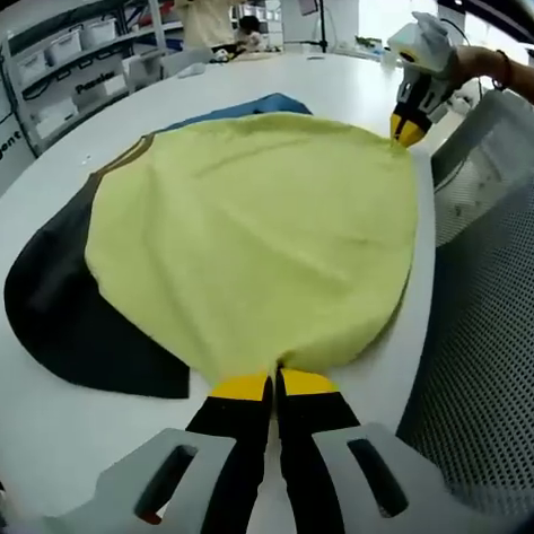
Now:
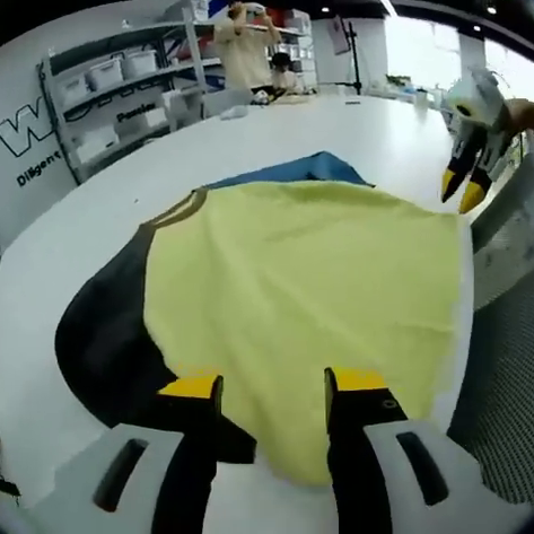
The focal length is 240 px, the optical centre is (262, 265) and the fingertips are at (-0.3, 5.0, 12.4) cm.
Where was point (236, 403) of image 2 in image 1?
[172, 330]
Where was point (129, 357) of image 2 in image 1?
[70, 294]
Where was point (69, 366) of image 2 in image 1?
[17, 314]
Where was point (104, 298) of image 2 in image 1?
[52, 246]
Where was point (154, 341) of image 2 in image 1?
[92, 275]
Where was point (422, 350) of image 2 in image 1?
[378, 262]
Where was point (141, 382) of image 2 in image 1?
[82, 318]
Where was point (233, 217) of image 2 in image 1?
[178, 153]
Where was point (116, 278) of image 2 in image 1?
[64, 225]
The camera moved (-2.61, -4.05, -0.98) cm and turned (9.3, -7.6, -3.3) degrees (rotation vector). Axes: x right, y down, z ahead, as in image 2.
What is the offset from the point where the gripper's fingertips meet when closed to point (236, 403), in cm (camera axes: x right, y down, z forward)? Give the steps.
In image 1: (172, 330)
Lens distortion: too large to triangulate
Depth by eye ~ 15.9 cm
Right of the camera ~ -2.0 cm
Down from the camera ~ 10.5 cm
Offset = (right, down, depth) - fingertips = (-2.0, 10.5, 15.9) - (-0.3, 5.0, 12.4) = (-1.7, 5.5, 3.5) cm
Would closing now pinch that exact spot? no
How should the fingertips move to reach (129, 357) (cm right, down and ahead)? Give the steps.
In image 1: (70, 294)
Lens distortion: too large to triangulate
Depth by eye ~ 18.4 cm
Right of the camera ~ -12.3 cm
Down from the camera ~ 8.5 cm
Offset = (right, down, depth) - fingertips = (-12.3, 8.5, 18.4) - (-0.3, 5.0, 12.4) = (-12.0, 3.5, 6.0) cm
Would closing now pinch that exact spot? no
